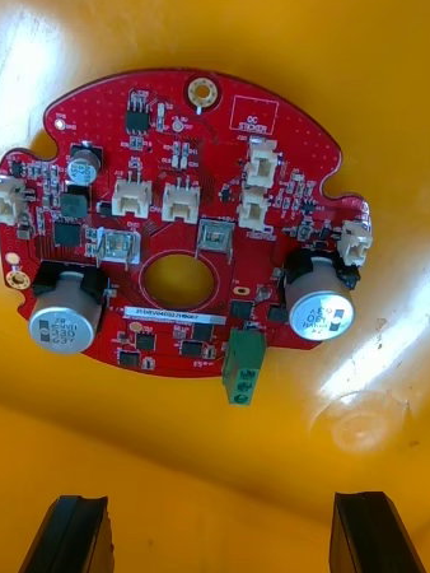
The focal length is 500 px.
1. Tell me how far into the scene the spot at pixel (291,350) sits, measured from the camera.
Looks like 6.1 inches.
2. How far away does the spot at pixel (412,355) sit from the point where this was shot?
About 6.2 inches.
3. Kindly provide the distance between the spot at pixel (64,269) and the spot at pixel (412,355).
About 4.3 inches, straight-line.
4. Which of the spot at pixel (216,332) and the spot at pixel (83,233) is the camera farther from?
It's the spot at pixel (216,332).
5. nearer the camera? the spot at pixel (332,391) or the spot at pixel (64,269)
The spot at pixel (64,269), by the look of it.
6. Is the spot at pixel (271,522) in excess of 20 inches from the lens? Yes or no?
no
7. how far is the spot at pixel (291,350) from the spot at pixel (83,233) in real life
About 2.8 inches.
